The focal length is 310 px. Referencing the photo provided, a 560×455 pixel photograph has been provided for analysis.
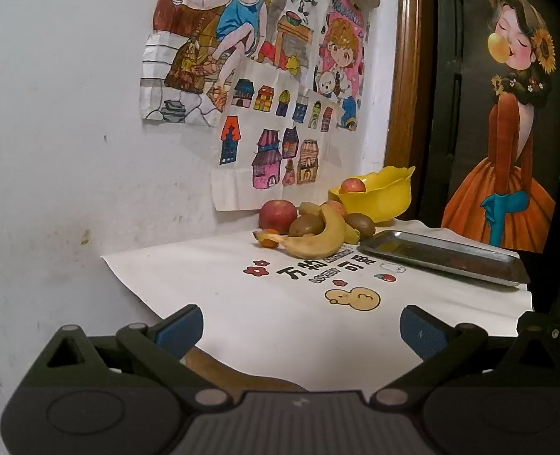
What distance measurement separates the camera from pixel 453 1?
2.698 ft

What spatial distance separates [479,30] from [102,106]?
4.238 feet

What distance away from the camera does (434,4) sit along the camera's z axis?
84.0 cm

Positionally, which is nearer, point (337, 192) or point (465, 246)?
point (465, 246)

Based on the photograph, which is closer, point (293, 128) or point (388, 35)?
point (293, 128)

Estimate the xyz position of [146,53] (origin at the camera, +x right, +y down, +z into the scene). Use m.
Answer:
(-0.172, -0.219, 0.319)

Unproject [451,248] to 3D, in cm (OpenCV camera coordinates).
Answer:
(34.5, 4.1, 55.2)

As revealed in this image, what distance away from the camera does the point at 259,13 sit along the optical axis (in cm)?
43.9

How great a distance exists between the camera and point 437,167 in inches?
39.16

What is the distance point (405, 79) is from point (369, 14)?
0.235 metres

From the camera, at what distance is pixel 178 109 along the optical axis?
15.25 inches

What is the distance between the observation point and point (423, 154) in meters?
0.992

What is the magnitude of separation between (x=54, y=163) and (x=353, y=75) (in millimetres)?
730

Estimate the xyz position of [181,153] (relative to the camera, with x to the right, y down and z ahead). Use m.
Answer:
(-0.140, -0.105, 0.414)

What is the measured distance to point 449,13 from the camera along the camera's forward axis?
84.1 centimetres

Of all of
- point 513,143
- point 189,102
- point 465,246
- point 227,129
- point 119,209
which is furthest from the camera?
point 513,143

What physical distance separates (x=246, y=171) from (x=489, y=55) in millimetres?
1096

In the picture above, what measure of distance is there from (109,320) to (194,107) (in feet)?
1.061

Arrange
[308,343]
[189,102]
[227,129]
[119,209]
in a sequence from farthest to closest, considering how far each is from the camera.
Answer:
[227,129] → [189,102] → [119,209] → [308,343]

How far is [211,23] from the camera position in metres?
0.376

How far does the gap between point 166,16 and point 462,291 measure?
0.554 metres

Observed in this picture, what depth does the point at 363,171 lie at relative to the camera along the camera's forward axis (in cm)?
92.2

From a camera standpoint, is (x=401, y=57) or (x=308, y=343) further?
(x=401, y=57)
